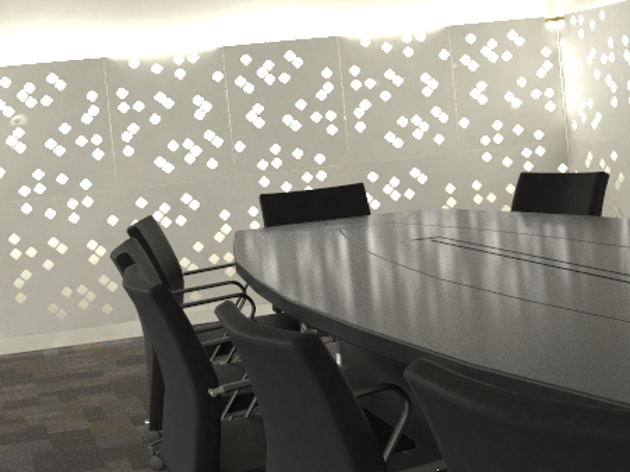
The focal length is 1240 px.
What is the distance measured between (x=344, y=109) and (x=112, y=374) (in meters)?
1.87

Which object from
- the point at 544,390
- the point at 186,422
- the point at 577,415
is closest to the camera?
the point at 577,415

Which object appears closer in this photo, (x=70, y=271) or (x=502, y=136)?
(x=70, y=271)

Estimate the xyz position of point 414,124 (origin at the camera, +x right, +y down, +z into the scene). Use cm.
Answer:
(50, -57, 638)

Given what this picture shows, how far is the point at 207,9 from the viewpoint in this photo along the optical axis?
6199 mm

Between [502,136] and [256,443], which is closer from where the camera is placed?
[256,443]

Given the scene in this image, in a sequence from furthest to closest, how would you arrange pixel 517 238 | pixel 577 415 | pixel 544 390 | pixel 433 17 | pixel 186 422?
pixel 433 17, pixel 517 238, pixel 186 422, pixel 544 390, pixel 577 415

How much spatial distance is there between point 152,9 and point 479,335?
14.3ft

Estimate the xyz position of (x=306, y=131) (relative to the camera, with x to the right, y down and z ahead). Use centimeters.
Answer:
(-4, -53, 625)

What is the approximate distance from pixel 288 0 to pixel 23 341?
2.18m

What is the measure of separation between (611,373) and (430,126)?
4.71 metres

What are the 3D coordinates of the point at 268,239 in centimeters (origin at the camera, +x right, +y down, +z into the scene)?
(-15, 1, 398)

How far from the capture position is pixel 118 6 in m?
6.07

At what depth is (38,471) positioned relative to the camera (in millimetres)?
3919

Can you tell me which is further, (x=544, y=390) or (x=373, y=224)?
(x=373, y=224)

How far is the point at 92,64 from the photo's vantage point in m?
5.92

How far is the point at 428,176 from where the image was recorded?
6.42 m

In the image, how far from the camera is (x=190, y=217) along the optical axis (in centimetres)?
610

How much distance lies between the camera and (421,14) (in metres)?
6.51

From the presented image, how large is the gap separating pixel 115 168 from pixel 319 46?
120 cm

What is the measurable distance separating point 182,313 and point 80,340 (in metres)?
3.91

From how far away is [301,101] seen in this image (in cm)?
637

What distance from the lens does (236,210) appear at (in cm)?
617
